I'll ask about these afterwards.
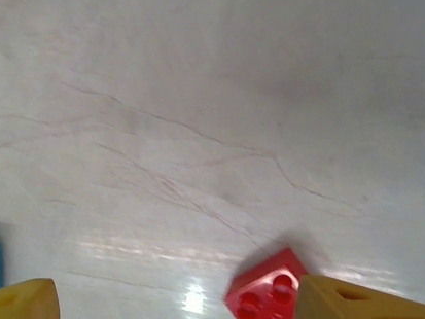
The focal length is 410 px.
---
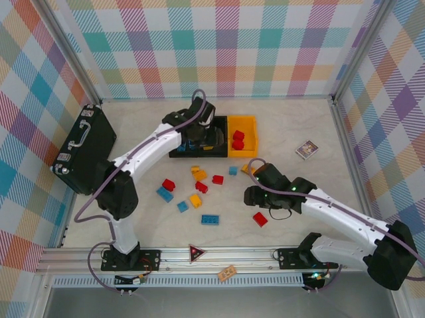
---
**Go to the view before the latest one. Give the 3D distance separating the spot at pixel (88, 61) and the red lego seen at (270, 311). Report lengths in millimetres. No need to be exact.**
136 mm

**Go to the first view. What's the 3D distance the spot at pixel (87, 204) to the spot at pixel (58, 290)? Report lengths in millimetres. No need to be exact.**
53 mm

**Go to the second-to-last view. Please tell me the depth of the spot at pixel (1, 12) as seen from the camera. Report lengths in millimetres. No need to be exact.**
192 mm

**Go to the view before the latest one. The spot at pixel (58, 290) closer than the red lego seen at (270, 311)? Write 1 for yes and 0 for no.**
0

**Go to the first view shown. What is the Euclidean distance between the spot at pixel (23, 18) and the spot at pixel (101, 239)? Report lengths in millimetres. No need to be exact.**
117 mm

